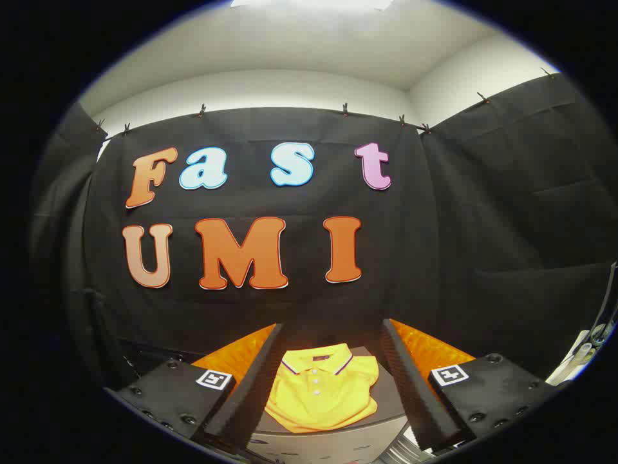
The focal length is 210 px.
Is there a yellow polo shirt in this image?
Yes
What is the depth value of the surface at (x=243, y=255)? I need it in centimetres.
Around 81.5cm
Can you tell me which is farther away, the surface at (x=425, y=110) or the black cloth wall near (x=496, y=225)? Don't guess: give "absent" if it isn't shown.
The surface at (x=425, y=110)
